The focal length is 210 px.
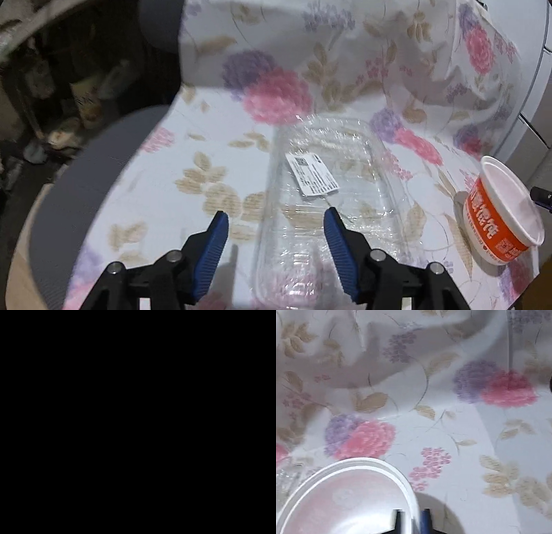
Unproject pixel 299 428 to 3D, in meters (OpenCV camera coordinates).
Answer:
(-0.221, 0.004, 0.370)

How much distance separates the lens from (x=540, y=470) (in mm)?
203

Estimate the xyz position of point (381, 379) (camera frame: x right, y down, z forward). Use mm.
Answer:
(-53, -71, 339)

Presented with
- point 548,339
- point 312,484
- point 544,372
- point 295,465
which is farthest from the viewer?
point 295,465

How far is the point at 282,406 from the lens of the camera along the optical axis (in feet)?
1.10

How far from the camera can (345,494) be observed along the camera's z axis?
0.17 meters

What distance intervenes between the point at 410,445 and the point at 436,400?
100mm

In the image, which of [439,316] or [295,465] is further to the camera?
[295,465]

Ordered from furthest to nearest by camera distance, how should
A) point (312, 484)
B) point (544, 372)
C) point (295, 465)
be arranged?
1. point (295, 465)
2. point (544, 372)
3. point (312, 484)

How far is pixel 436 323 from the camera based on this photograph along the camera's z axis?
28.1 centimetres

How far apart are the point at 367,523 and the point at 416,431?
175 mm

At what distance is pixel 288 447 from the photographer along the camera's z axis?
1.261 ft

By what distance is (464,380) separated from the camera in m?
0.34

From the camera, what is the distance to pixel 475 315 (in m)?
0.27

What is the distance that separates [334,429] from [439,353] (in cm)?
22.4

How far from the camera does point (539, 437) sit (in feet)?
0.78

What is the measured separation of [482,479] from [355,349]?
252 millimetres

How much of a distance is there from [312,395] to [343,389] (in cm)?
5.8

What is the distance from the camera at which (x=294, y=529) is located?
145 millimetres

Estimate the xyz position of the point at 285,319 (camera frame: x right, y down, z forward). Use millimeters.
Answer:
(-192, -171, 257)

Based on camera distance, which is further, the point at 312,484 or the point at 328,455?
the point at 328,455

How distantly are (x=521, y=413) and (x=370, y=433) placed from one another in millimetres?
236

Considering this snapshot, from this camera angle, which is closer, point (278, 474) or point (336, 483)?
point (336, 483)
